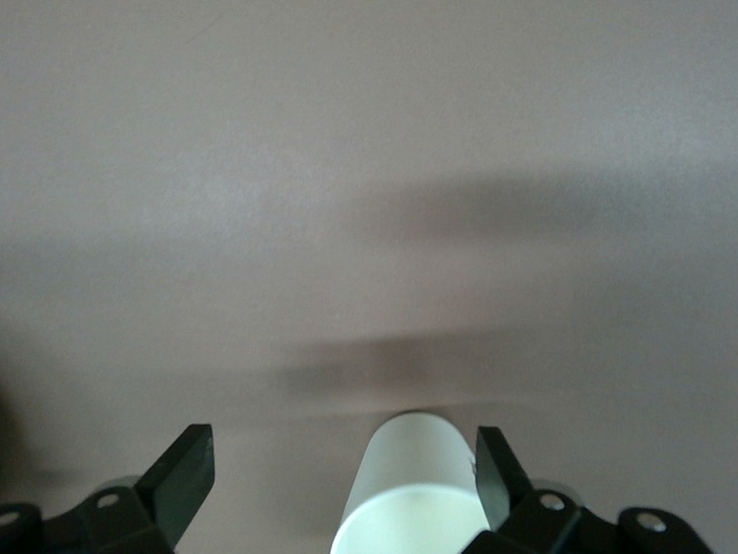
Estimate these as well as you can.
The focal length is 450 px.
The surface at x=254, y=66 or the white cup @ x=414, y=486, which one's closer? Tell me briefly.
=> The white cup @ x=414, y=486, by the look of it.
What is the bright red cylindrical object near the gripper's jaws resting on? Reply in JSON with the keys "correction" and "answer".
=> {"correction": "The cylindrical object is white or pale, not bright red.", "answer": "a plain greyish surface"}
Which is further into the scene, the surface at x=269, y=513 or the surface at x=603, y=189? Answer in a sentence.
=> That would be the surface at x=269, y=513.
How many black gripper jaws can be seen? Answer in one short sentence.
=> Two black gripper jaws can be seen.
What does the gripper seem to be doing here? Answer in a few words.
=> Grasping or releasing a cylindrical object
